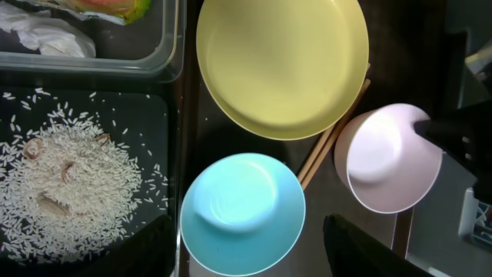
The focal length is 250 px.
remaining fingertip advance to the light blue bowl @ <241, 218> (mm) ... 140
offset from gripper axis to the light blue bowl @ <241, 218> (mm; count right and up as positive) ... (-6, -130)
